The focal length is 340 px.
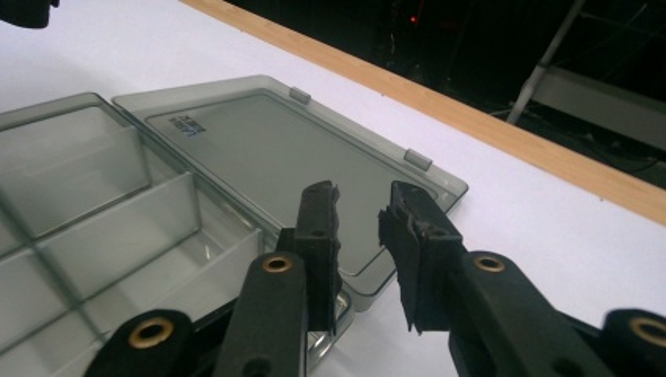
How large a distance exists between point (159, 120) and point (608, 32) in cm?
166.6

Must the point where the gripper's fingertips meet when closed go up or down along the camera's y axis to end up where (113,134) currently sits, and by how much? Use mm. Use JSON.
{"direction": "up", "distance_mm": 34}

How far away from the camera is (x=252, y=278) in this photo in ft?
0.208

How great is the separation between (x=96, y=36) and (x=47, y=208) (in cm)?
26.4

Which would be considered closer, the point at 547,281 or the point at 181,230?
the point at 181,230

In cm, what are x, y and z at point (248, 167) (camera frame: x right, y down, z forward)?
(-5.5, -1.4, 22.6)

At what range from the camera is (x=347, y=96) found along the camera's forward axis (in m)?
0.324

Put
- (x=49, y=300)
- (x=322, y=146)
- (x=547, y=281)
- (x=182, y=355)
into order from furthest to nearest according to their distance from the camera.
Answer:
(x=322, y=146)
(x=547, y=281)
(x=49, y=300)
(x=182, y=355)

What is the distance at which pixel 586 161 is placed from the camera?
1.106ft

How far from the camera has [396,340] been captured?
0.158 m

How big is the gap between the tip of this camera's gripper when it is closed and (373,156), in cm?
14.5

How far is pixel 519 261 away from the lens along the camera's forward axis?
0.203 meters

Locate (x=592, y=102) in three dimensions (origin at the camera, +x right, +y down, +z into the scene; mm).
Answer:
(1022, -336, 1328)

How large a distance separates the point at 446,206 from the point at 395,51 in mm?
1779

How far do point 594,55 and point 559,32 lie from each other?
26.2 centimetres

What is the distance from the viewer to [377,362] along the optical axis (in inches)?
5.90

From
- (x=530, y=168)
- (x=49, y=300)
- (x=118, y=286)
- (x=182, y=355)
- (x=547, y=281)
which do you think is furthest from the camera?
(x=530, y=168)

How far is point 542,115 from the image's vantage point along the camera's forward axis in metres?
1.716

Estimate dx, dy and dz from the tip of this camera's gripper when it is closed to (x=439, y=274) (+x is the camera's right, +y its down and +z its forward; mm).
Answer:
(14, 12, -39)

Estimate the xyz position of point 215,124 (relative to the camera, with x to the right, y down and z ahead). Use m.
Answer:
(-0.085, -0.047, 0.251)

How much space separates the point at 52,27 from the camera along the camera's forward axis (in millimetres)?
346

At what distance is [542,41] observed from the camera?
1.478m

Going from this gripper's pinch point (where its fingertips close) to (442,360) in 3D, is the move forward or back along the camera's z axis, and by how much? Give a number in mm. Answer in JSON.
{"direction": "forward", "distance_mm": 42}

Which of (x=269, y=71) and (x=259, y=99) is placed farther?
(x=269, y=71)

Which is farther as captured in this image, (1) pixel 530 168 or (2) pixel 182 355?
(1) pixel 530 168

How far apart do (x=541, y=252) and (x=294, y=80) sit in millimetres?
253
